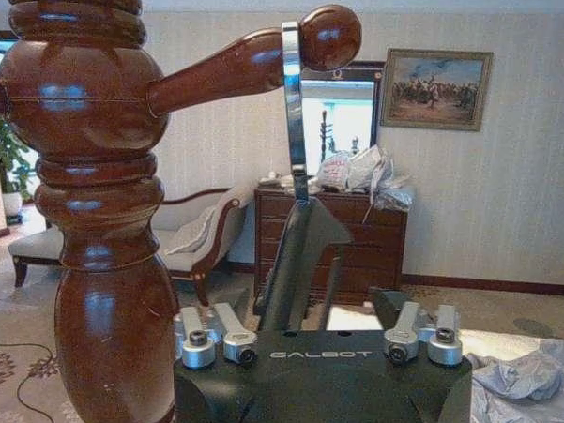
what is distance between the surface at column 206, row 248 and the surface at column 187, row 268
22 centimeters
what is distance between the surface at column 393, row 194 and the surface at column 542, row 58
163 centimeters
what is distance between the surface at column 256, row 25 and the surface at column 9, row 387
291 centimeters
Can you tell how far the surface at column 542, row 58 is from the camera?
284 centimeters
I'd like to know how much farther the surface at column 190, row 126 is than the surface at column 206, row 248 from where the camera is.
55 centimeters
